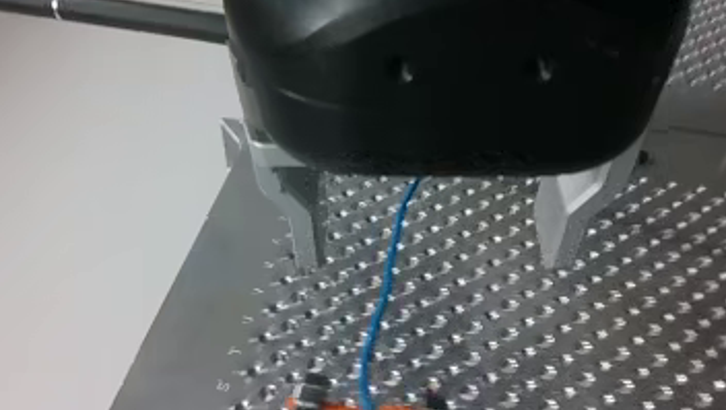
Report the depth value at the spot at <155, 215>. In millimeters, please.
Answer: 1387 millimeters
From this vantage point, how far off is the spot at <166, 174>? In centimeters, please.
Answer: 147.6 centimeters
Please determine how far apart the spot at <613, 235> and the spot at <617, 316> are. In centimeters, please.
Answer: 6.6 centimeters
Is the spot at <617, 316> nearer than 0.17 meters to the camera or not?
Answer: No
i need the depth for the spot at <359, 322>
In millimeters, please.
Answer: 351 millimeters
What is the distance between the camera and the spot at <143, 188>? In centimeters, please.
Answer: 144.0 centimeters
